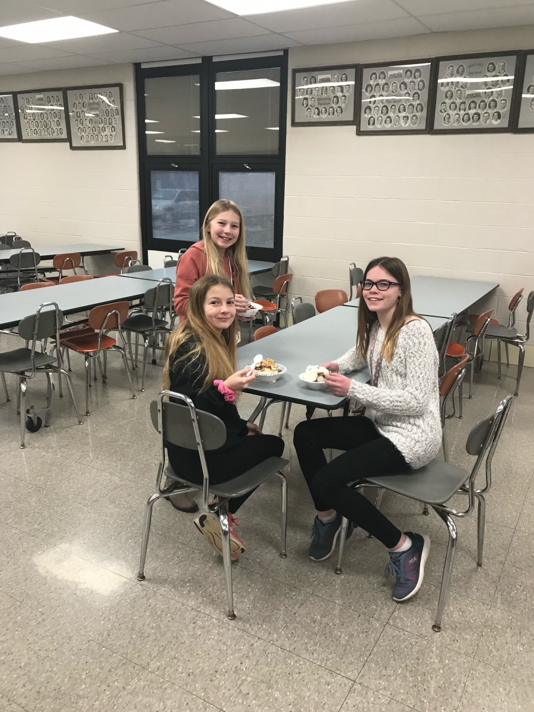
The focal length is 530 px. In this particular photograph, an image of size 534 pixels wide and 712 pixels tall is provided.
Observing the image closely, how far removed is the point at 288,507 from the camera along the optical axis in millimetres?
2492

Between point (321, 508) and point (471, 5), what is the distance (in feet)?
12.3

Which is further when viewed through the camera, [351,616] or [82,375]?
[82,375]

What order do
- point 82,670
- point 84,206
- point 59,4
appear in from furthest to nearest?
point 84,206 > point 59,4 > point 82,670

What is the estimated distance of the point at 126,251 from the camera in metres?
6.45

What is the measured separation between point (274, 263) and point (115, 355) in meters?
2.05

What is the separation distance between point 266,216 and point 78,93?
3.01 metres

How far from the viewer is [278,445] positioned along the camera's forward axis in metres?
2.06

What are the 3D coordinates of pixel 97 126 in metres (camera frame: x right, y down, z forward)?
(-2.11, -2.86, 6.53)

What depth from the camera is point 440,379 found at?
2516mm

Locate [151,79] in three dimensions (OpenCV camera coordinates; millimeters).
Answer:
(-1344, -3201, 6094)

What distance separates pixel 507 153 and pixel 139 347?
3696 millimetres

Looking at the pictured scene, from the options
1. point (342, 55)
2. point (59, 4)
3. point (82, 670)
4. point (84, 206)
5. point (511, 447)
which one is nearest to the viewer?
point (82, 670)

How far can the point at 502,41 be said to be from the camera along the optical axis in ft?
14.0

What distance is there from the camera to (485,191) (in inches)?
180

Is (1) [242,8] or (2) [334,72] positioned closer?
(1) [242,8]

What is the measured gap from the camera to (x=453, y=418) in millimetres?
3582

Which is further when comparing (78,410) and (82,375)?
(82,375)

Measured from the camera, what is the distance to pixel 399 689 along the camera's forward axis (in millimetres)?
1561

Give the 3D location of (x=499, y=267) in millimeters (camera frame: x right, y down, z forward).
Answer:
(2071, -783, 4676)

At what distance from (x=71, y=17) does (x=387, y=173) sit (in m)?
3.04

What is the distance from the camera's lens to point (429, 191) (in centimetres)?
482

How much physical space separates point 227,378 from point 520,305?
375 centimetres
